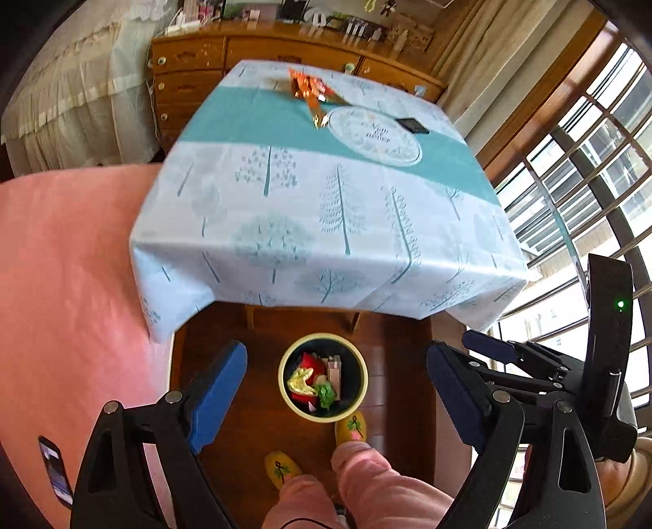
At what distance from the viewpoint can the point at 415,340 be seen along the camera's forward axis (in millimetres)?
964

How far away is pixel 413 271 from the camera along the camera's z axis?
30.9 cm

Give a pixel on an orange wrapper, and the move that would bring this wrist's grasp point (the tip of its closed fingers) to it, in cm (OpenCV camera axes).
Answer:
(309, 92), offset (-4.2, -39.2, 27.3)

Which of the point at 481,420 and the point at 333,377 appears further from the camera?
the point at 333,377

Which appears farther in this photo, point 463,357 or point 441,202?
point 441,202

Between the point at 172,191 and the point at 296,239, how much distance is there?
0.169 m

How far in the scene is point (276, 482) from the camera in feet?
1.886

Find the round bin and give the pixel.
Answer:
(362, 380)

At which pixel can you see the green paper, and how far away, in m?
(326, 394), 0.637 m

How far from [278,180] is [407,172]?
0.212 metres

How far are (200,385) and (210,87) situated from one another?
3.646ft

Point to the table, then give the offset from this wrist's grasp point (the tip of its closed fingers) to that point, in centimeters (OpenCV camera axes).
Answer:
(326, 212), offset (-0.5, -10.6, 15.9)

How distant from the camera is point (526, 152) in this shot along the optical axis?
56.0 centimetres

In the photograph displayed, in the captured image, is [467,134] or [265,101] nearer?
[265,101]

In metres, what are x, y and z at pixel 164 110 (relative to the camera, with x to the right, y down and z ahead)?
(-0.745, -0.730, 0.762)

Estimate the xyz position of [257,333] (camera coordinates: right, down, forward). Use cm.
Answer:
(-25.0, 20.6, 81.8)

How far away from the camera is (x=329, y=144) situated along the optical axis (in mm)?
357

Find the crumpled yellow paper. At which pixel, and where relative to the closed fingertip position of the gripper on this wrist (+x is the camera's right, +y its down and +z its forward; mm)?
(301,385), offset (-78, 270, 502)

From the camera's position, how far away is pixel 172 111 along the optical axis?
2.564ft

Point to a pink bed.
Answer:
(61, 285)

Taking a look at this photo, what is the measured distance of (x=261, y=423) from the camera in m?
0.689

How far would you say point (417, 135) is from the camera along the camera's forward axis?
458 millimetres

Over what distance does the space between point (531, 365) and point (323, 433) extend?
2.629 feet
